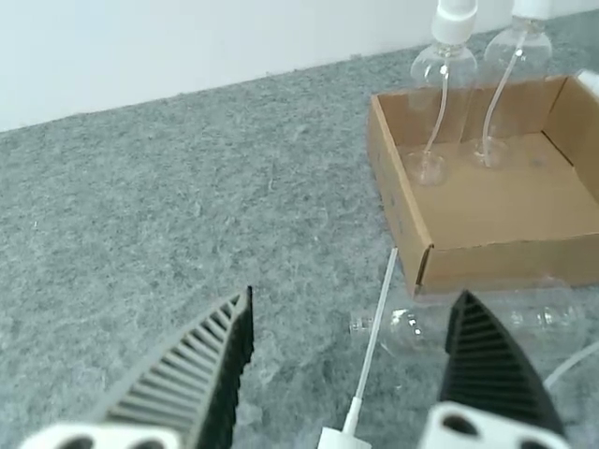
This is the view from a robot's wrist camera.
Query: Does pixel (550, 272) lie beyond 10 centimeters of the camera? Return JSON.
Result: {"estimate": true}
